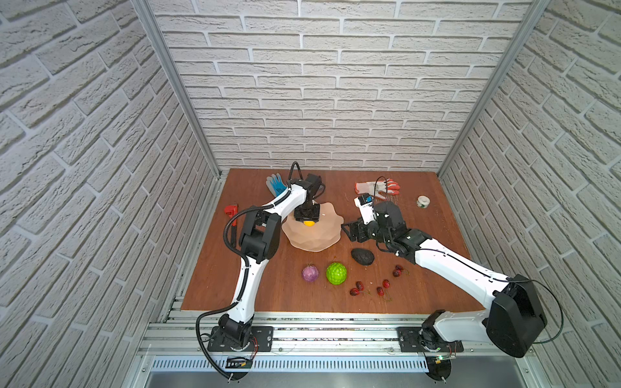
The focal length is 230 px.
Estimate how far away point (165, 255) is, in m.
0.85
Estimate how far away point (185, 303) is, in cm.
83.1
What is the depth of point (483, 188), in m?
0.97
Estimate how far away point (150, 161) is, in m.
0.77
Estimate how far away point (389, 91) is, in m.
0.95
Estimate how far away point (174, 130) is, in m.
0.91
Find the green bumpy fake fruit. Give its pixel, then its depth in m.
(336, 273), 0.832 m
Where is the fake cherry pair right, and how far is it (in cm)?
(398, 269), 89.6 cm
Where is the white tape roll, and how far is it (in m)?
(422, 201), 1.101 m
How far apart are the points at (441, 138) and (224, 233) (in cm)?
106.5
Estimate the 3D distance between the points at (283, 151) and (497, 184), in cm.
92.6
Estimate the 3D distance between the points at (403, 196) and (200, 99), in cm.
101.1
